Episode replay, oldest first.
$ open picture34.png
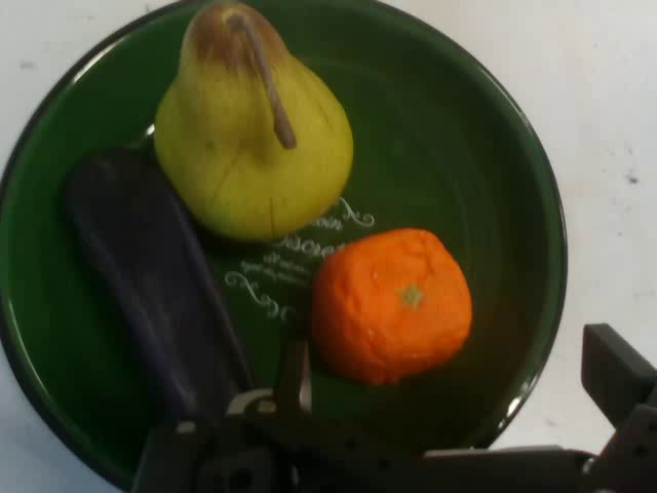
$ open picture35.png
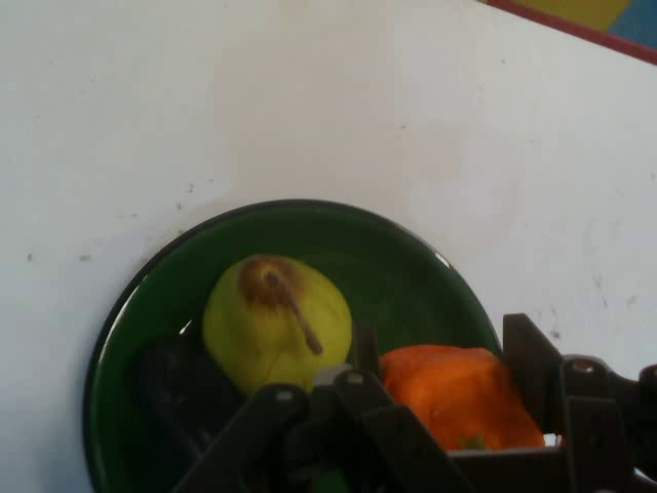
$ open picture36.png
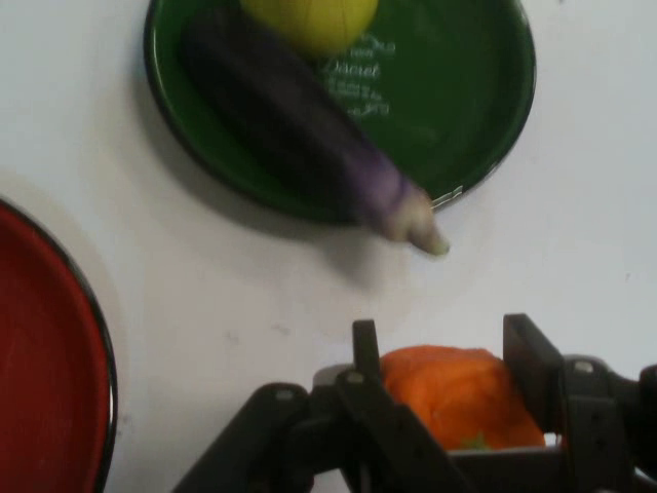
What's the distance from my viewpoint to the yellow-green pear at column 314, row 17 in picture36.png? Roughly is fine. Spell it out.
three hundred thirty-five millimetres
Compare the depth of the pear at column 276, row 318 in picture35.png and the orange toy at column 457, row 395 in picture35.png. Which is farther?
the pear
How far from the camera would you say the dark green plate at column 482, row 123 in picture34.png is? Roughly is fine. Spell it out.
two hundred seventy-five millimetres
